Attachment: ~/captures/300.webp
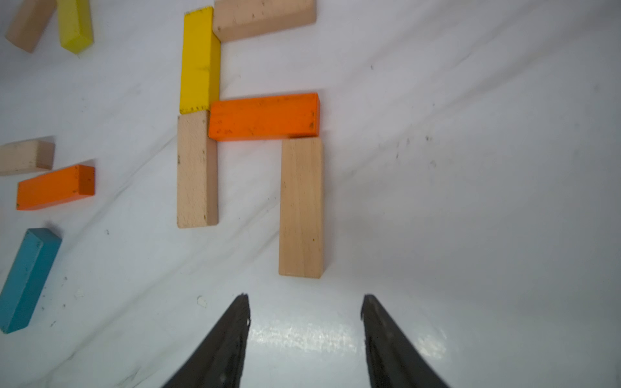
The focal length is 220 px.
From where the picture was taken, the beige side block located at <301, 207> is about 0.147 m away.
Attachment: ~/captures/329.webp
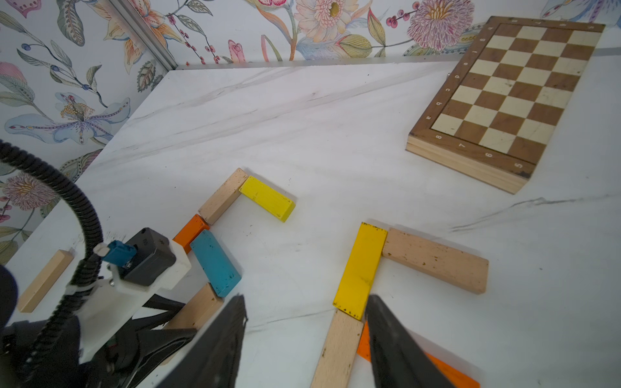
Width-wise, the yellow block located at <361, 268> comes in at 0.031 m.
